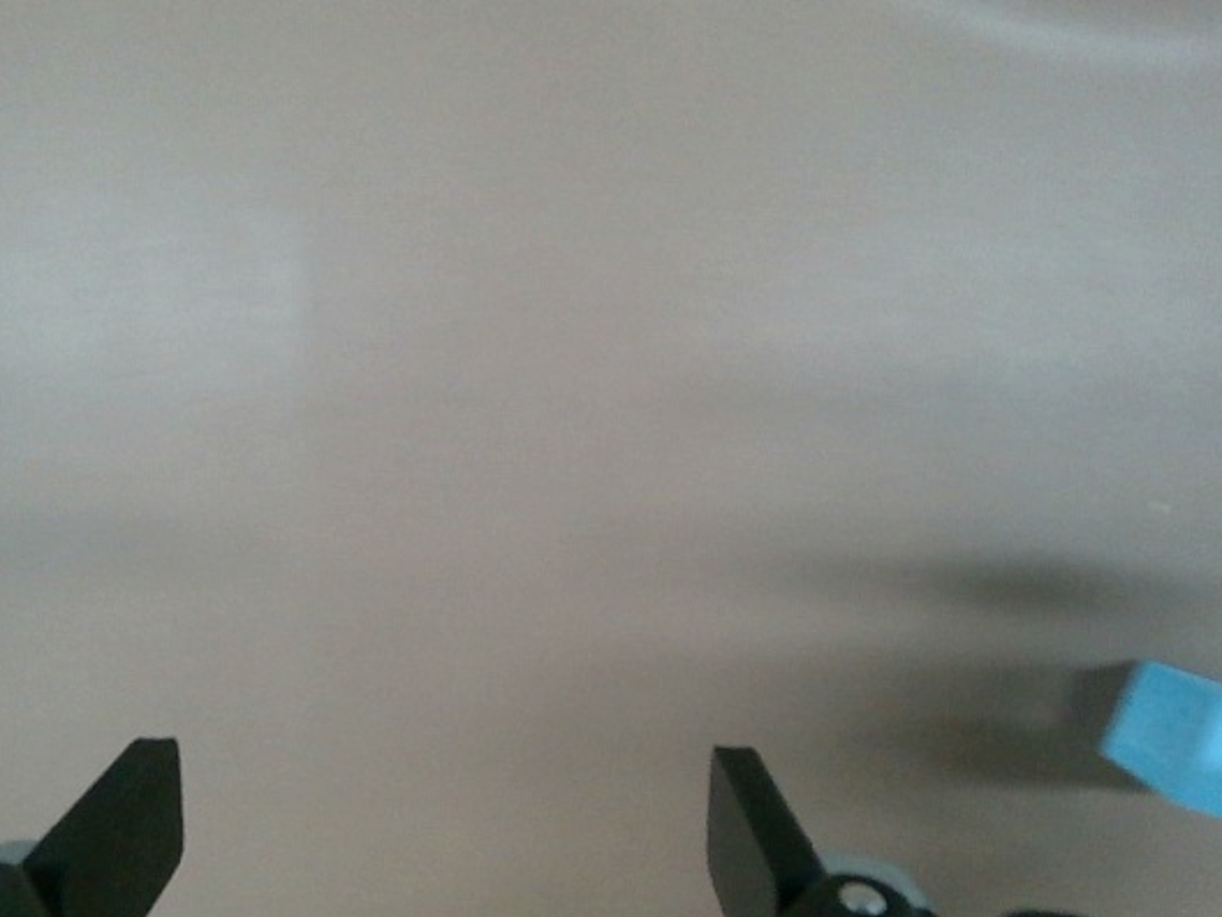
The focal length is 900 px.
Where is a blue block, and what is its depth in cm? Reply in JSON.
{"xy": [1172, 735], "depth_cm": 45.7}
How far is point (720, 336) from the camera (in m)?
0.484
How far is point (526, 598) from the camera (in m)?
0.504
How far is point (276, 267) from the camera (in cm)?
48.8
